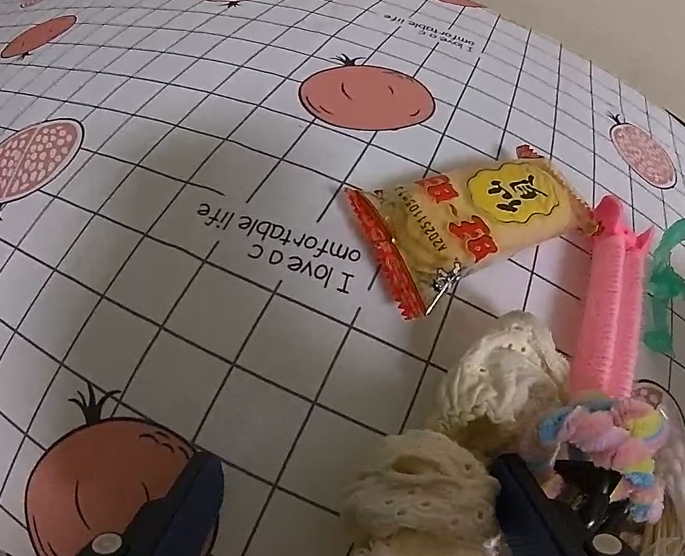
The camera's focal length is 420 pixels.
Estimate depth: point <343, 192>. Tell me briefly. The depth of point <343, 192> is 17 centimetres.
Estimate depth: point <544, 191>. Tell me briefly. The depth of point <544, 191> is 15 centimetres.
Estimate depth: point <244, 392>. Tell me briefly. The depth of point <244, 392> is 12 centimetres.
